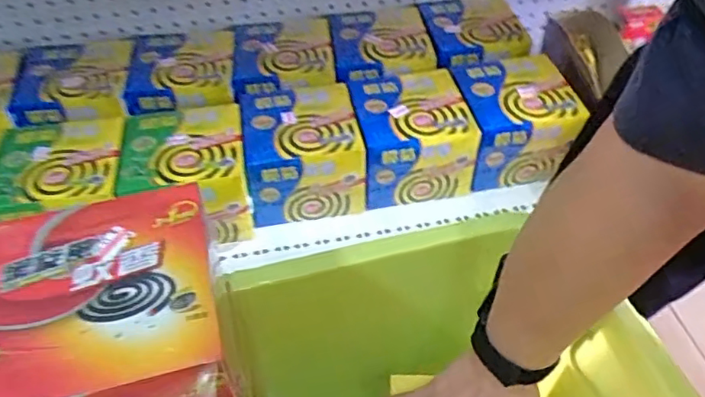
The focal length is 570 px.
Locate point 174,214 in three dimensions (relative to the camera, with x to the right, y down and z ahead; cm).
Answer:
(-10.8, 0.9, 34.6)

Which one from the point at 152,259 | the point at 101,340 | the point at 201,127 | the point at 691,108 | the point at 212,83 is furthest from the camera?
the point at 212,83

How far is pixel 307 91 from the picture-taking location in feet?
2.349

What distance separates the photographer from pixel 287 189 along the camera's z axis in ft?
2.159

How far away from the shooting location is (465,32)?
80.8 centimetres

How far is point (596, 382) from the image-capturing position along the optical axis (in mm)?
475

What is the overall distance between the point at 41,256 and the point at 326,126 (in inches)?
15.52

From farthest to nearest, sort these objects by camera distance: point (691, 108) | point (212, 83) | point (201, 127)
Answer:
point (212, 83) > point (201, 127) > point (691, 108)

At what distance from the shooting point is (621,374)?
1.489 ft

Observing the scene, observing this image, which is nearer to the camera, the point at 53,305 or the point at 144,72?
the point at 53,305

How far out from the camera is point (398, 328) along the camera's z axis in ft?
1.931

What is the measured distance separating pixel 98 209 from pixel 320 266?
0.195 metres

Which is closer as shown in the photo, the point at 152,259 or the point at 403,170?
the point at 152,259

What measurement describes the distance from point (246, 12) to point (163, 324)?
61.7 centimetres

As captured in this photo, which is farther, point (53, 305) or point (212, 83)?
point (212, 83)

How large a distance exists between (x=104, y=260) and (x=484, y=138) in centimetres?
47.1

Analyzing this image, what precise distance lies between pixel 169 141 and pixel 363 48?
301mm

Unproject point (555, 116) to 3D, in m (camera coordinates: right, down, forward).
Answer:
(0.240, -0.097, 0.677)

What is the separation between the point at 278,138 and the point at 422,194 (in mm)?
192

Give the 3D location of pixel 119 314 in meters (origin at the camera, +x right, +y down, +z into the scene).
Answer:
(-0.122, 0.060, 0.298)

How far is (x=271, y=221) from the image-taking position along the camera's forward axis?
700 mm

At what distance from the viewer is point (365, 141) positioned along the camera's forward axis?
647 mm

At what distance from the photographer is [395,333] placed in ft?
1.942
